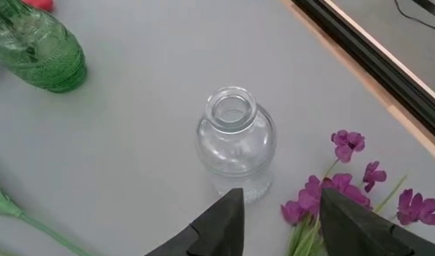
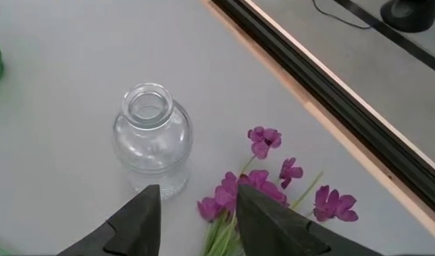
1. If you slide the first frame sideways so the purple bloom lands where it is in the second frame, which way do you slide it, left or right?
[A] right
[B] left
B
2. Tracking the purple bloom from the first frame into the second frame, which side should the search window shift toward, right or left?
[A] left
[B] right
A
